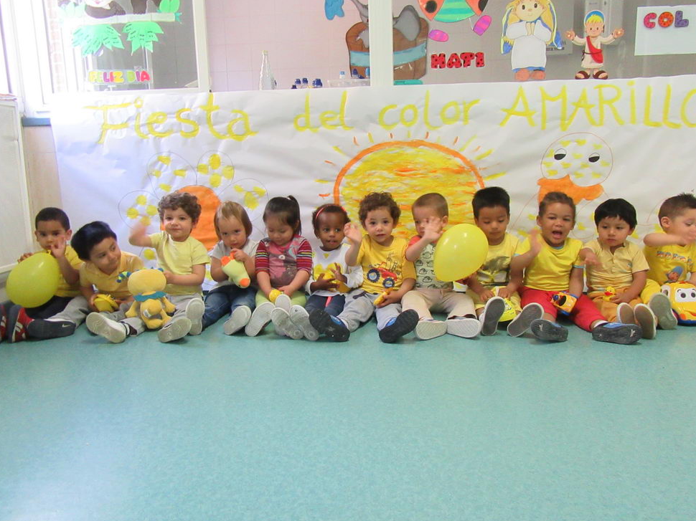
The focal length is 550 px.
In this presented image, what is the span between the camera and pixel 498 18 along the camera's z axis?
2.64 metres

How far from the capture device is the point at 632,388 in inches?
64.0

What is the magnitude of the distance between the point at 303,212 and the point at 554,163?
1.24m

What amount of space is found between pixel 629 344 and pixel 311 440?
51.4 inches

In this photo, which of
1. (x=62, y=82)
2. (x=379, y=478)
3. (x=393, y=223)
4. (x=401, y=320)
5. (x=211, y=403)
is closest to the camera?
(x=379, y=478)

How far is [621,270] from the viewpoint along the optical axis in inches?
92.6

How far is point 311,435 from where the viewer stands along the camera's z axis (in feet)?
4.56

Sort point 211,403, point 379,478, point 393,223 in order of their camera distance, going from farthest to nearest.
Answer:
1. point 393,223
2. point 211,403
3. point 379,478

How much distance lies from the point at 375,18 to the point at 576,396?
6.43ft

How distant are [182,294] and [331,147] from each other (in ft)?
3.27

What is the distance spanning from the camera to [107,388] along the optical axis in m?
1.73

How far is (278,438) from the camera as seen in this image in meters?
1.38

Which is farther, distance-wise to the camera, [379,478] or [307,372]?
[307,372]

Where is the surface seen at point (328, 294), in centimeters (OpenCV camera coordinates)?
(-9, 16, 255)

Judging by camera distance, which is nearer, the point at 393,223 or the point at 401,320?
the point at 401,320

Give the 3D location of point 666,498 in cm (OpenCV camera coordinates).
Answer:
(64, 48, 110)

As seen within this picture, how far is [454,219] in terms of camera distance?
267 centimetres

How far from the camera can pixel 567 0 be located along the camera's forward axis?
2.84 m

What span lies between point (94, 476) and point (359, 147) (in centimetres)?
189

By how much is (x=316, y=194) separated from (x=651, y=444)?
1.86 metres

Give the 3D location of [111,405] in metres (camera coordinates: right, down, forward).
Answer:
(-0.68, 0.42, 1.60)

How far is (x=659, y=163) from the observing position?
254 centimetres

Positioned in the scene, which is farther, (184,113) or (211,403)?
(184,113)
